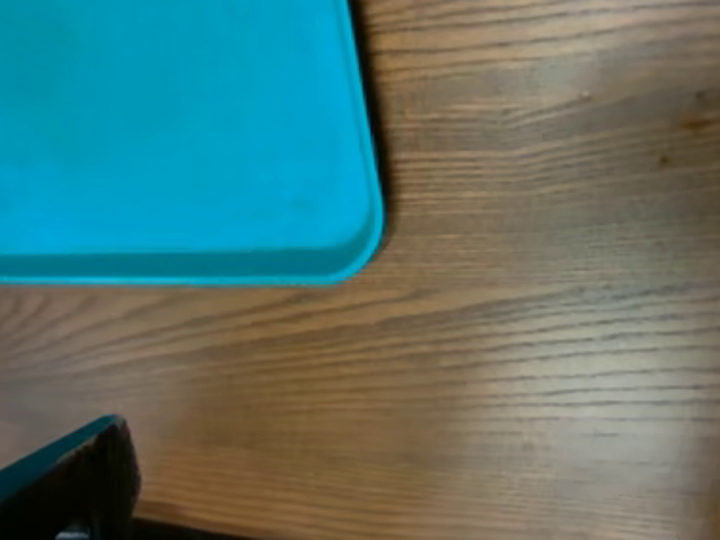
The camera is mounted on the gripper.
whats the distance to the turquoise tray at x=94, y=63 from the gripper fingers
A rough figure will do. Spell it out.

Thirty-five centimetres

